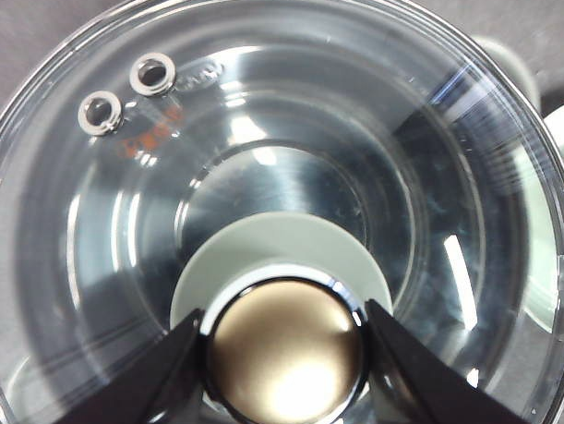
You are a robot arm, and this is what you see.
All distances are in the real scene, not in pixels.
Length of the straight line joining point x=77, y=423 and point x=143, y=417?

11 millimeters

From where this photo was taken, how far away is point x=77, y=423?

70 millimeters

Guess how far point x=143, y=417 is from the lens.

77 millimeters

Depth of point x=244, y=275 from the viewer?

106 millimeters

